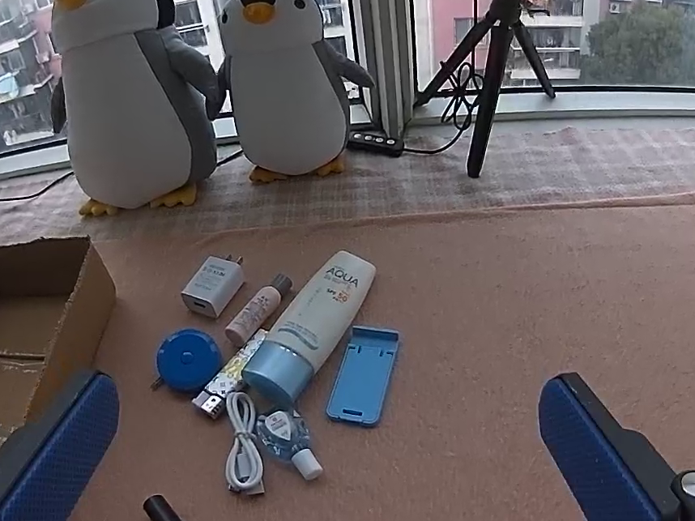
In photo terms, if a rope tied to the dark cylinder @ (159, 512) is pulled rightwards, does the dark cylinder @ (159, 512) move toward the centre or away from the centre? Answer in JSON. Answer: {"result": "toward the centre"}
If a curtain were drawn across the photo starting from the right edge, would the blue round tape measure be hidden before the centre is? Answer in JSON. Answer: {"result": "no"}
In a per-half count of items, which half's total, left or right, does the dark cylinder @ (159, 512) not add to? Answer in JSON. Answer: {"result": "right"}
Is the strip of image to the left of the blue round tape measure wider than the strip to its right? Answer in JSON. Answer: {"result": "no"}
